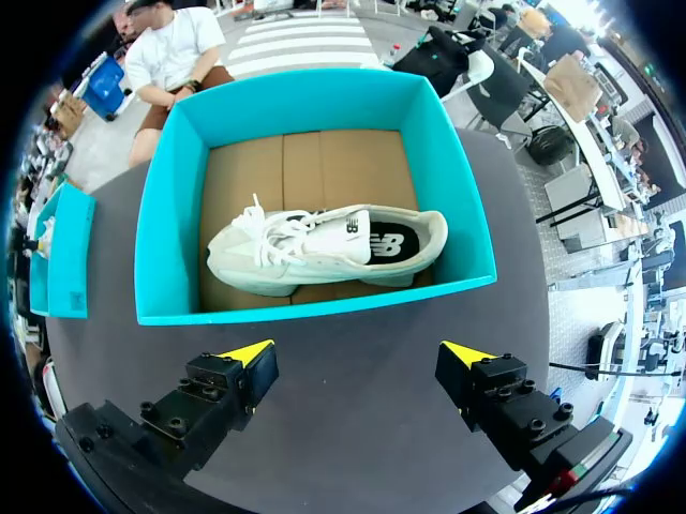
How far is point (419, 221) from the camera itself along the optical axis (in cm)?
24.1

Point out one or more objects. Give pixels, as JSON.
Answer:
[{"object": "white lace-up sneaker", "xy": [323, 252]}]

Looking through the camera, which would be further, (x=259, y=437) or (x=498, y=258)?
(x=498, y=258)

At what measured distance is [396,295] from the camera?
18.0 cm

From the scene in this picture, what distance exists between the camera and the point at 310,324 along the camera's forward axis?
0.984 feet

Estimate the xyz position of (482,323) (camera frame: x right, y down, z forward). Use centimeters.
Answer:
(21.6, 10.5, 33.8)

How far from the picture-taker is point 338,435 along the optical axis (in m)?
0.277

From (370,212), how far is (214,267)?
0.649 ft

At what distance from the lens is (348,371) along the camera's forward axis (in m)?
0.297

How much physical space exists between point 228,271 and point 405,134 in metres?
0.347

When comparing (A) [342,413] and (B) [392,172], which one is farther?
(B) [392,172]

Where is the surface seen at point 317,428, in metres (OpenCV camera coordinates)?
(-0.062, 0.254, 0.275)

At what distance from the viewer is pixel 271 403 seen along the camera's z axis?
10.72 inches

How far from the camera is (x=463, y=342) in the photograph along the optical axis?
32.8cm

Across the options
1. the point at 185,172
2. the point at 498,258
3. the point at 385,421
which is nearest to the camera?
the point at 185,172

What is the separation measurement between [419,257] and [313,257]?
0.107 metres

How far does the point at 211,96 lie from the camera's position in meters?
0.198
